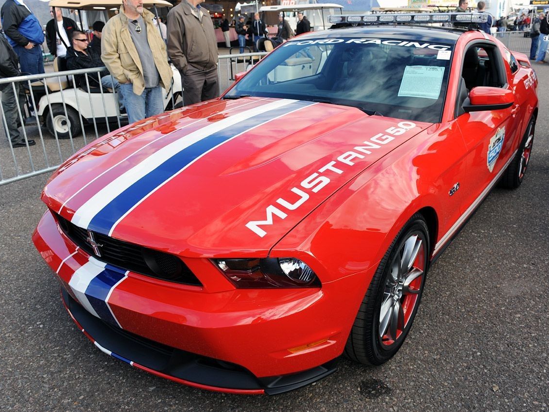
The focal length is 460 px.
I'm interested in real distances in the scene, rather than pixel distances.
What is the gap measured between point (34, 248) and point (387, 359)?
2.77 meters

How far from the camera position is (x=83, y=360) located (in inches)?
92.4

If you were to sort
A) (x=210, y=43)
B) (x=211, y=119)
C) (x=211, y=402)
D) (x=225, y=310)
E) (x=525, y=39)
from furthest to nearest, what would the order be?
(x=525, y=39)
(x=210, y=43)
(x=211, y=119)
(x=211, y=402)
(x=225, y=310)

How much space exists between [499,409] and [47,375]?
2.11m

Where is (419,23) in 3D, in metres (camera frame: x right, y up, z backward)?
(1.18, 1.49, -3.73)

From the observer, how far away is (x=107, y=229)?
1.83 metres

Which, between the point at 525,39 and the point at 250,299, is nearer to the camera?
the point at 250,299

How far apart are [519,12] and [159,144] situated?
61.4 m

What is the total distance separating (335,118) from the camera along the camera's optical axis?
263 cm

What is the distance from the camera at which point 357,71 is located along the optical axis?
9.83ft

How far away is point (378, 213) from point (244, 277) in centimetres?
63

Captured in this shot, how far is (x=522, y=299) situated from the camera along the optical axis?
2.81 metres

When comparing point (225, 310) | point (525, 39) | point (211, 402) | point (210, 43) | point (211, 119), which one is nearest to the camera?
point (225, 310)

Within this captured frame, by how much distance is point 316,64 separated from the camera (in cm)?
338

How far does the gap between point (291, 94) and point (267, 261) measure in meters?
1.75

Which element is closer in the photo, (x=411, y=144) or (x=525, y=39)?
(x=411, y=144)

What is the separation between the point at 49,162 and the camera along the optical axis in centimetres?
587

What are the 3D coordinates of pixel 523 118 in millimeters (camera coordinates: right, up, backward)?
(2171, 764, -3966)

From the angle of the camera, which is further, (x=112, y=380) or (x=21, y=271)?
(x=21, y=271)

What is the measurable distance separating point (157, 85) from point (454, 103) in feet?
12.3

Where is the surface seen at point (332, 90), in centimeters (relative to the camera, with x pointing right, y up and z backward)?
(38, 76, -304)

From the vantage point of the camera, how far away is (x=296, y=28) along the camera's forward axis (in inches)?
637

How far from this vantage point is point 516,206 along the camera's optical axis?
417 centimetres
